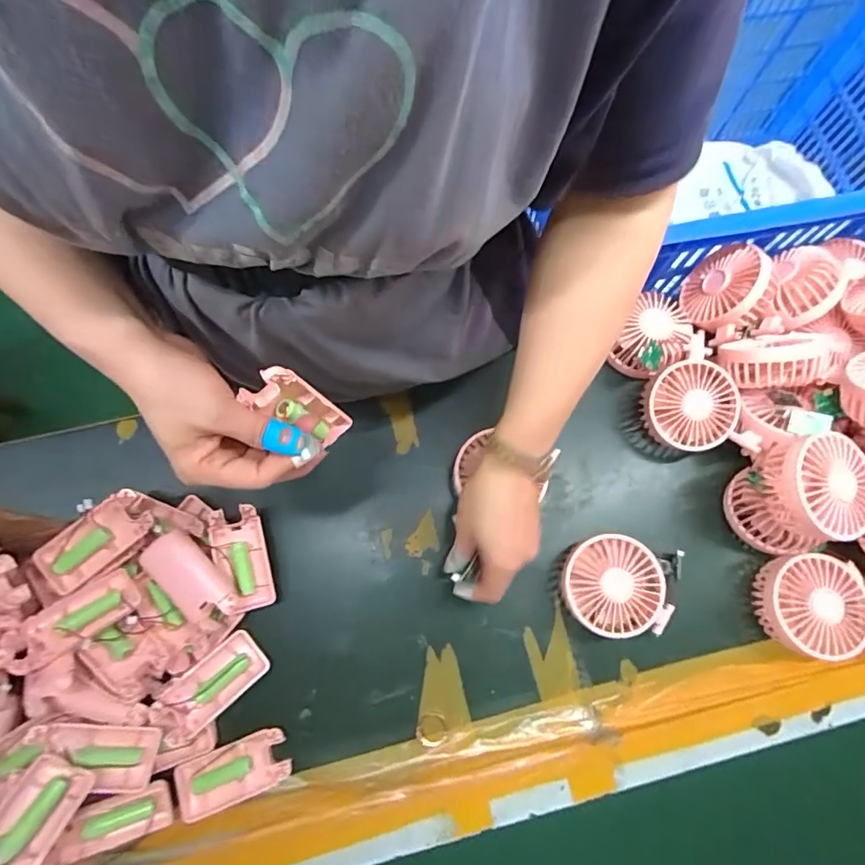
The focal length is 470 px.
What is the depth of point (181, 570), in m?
0.41
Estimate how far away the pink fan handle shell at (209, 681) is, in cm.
42.5
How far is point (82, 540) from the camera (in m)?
0.41
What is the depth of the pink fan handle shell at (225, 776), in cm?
41.4
